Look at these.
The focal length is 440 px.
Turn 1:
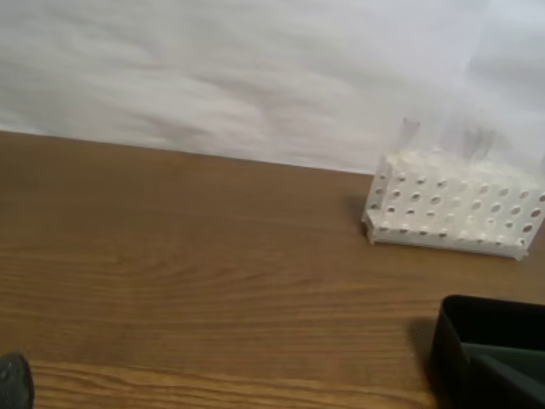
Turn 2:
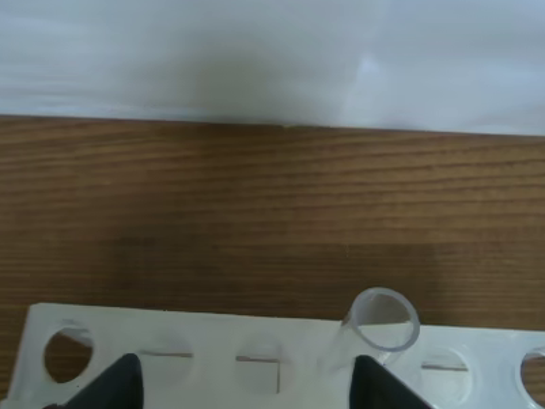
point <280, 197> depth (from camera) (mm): 264
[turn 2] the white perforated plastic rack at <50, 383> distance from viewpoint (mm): 128
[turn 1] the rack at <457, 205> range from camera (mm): 475
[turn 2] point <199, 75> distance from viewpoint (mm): 248
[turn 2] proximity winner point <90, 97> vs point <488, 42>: point <488, 42>
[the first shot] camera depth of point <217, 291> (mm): 378
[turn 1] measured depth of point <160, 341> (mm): 318
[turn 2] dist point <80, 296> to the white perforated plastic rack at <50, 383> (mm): 106
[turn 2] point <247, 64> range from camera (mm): 240
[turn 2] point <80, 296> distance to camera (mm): 228
